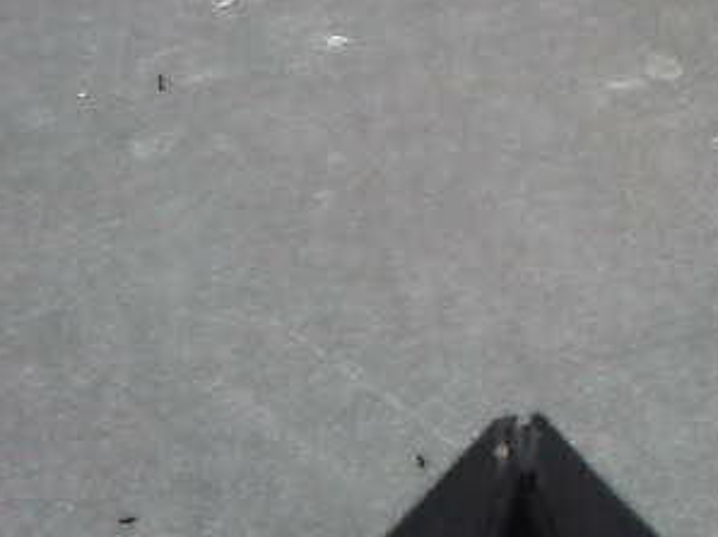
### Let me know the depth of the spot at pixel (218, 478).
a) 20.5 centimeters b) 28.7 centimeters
b

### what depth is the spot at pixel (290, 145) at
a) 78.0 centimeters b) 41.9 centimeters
b

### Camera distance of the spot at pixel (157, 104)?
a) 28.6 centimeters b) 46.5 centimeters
b

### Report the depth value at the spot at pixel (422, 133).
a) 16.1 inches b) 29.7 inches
a

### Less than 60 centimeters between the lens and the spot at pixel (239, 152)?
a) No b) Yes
b

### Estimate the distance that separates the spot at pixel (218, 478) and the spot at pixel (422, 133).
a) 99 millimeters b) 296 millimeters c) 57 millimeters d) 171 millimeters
d

